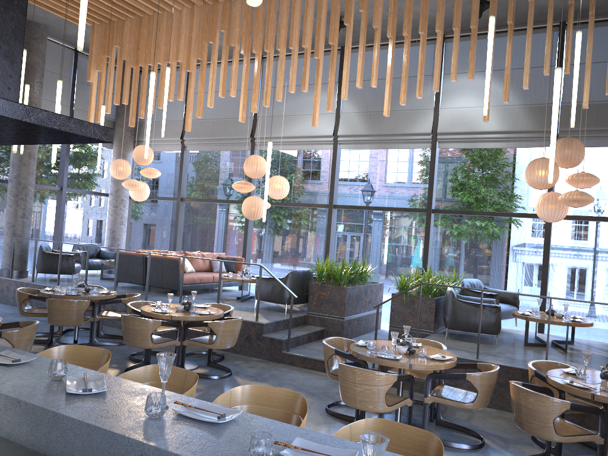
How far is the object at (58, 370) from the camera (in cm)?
251.8
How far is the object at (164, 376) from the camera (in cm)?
223.5
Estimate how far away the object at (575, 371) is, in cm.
511.1
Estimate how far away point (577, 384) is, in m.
4.583
